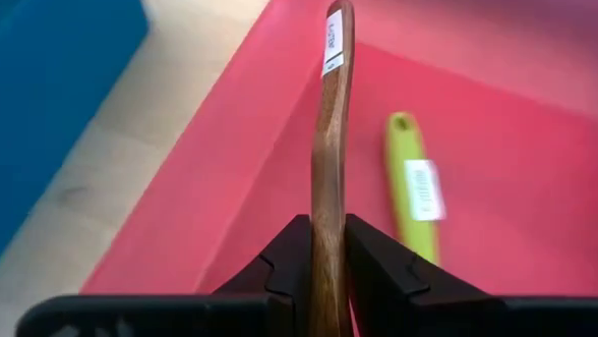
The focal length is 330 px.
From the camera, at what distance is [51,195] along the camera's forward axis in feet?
0.55

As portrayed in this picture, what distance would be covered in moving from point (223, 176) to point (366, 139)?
77 mm

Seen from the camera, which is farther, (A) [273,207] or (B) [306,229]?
(A) [273,207]

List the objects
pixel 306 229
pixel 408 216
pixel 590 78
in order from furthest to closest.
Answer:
pixel 590 78
pixel 408 216
pixel 306 229

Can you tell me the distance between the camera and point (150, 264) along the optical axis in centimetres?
15.3

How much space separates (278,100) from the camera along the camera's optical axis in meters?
0.19

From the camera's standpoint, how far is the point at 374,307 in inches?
2.90

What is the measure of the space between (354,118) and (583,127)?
0.12 metres

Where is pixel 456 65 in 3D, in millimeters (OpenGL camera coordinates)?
(89, 58, -188)

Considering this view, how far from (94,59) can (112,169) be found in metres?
0.06

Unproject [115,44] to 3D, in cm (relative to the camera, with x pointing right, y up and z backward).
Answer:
(-9.9, 6.7, -17.4)

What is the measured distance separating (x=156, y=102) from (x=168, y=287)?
103mm

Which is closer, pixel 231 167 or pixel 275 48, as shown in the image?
pixel 231 167

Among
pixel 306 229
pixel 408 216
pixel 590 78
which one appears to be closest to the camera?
pixel 306 229

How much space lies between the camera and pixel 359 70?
19.3 centimetres

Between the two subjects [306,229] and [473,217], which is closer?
[306,229]

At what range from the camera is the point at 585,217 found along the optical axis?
15.3 centimetres

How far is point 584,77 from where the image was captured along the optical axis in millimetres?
168

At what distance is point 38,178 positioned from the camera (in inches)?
6.10

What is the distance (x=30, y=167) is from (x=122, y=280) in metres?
0.07

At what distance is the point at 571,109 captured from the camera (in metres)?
0.18

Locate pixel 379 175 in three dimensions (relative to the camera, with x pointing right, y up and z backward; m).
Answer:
(0.040, -0.004, -0.166)
